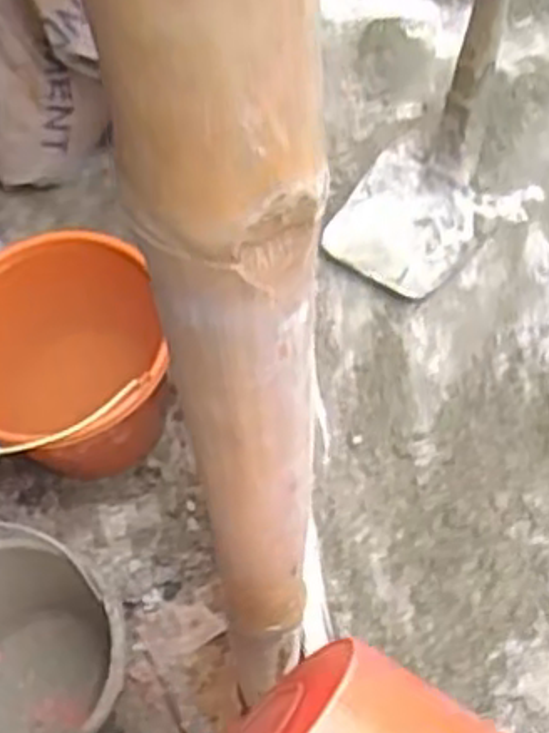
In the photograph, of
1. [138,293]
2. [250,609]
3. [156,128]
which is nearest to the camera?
[156,128]

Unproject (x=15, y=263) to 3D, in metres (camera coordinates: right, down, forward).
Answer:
(-0.299, -0.117, 1.245)

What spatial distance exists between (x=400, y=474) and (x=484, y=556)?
0.181 metres

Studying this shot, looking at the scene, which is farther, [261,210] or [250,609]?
[250,609]

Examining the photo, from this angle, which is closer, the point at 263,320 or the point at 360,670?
the point at 263,320

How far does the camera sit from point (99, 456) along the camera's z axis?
126.1 cm

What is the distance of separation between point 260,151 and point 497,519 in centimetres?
86.9

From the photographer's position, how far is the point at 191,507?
1.285 metres

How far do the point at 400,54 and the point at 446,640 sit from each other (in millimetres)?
866

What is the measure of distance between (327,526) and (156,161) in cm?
85.2

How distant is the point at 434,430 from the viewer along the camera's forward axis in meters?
1.240

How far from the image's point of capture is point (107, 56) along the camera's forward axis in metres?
0.259

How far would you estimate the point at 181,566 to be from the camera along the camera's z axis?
125.2 centimetres

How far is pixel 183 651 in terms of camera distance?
120.0cm

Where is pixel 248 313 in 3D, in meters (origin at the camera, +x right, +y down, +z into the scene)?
(-0.008, -0.016, 0.341)

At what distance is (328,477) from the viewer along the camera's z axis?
116.8 cm

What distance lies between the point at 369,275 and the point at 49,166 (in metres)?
0.492

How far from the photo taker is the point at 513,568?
1036mm

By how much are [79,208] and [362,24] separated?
47.6 cm

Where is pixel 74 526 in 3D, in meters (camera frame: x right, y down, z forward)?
(-0.244, 0.196, 1.290)

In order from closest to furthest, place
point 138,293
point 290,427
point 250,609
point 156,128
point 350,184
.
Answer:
point 156,128 → point 290,427 → point 250,609 → point 138,293 → point 350,184

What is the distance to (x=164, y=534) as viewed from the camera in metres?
1.278

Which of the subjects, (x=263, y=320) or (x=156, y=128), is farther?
(x=263, y=320)
